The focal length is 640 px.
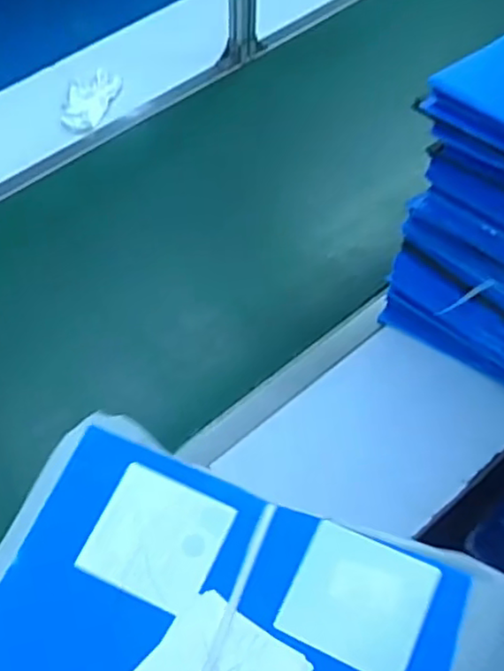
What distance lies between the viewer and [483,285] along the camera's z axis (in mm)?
849

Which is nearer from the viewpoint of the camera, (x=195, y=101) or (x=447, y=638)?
(x=447, y=638)

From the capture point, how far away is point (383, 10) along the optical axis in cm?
159.7

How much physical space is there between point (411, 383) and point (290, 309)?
0.779ft

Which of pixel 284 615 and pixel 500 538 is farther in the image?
pixel 500 538

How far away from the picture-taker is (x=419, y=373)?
0.946 m

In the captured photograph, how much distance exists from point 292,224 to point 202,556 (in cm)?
77.2

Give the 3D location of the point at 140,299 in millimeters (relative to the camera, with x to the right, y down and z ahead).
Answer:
(-193, -59, 1116)

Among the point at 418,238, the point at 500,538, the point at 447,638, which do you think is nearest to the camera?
the point at 447,638

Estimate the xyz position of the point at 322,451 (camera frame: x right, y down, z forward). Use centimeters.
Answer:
(9.9, 16.5, 90.9)

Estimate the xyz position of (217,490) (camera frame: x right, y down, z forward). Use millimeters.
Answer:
(-29, 133, 539)

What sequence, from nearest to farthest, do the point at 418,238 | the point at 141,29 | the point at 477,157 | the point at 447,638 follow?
the point at 447,638 < the point at 477,157 < the point at 418,238 < the point at 141,29

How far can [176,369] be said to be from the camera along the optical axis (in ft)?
3.387

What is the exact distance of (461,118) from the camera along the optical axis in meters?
0.737

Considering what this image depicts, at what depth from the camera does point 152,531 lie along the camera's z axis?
0.508 metres

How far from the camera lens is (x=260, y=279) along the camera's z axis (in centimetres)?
111.4

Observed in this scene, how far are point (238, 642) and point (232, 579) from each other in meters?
0.048

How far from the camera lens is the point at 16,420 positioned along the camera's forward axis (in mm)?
1004

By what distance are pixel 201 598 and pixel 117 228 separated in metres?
0.808

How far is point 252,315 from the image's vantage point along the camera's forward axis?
1.080m

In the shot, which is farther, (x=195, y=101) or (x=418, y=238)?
(x=195, y=101)

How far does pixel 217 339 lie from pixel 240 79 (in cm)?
67.4

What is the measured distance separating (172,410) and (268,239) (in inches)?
13.81
